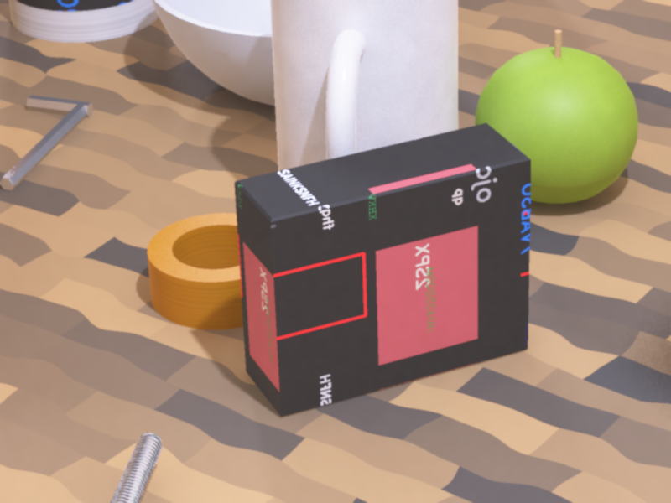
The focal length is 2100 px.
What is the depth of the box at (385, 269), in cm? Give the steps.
Physical span ≈ 9.5 cm
Edges: (242, 302), (529, 236)
Span in the image = √((529 − 242)² + (302 − 236)²) = 294 px
Depth = focal length × physical span ÷ span in the image = 2100 × 9.5 ÷ 294 = 67.9 cm
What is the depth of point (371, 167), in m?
0.66
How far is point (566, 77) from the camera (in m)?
0.76
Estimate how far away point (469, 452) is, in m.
0.65
